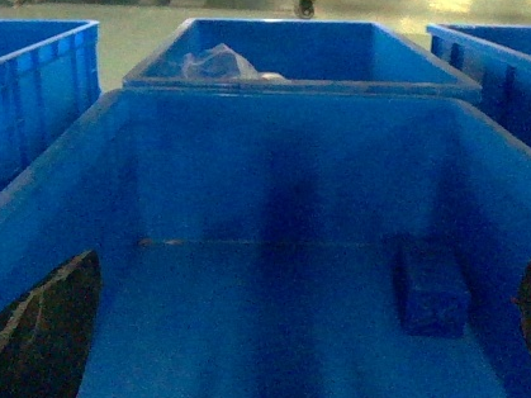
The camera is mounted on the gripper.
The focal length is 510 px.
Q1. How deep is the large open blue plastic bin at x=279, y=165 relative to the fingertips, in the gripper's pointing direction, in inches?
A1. About 13.6in

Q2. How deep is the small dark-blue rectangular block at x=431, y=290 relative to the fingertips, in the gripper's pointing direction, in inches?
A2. About 8.1in

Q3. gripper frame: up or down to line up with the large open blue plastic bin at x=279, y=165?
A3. Down

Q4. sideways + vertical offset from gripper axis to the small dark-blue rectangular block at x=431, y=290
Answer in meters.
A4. 0.117m right, then 0.208m down

